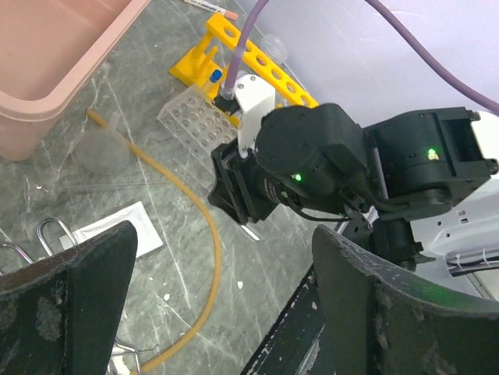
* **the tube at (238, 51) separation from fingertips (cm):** 24.4
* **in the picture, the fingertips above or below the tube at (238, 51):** below
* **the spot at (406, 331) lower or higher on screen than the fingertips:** lower
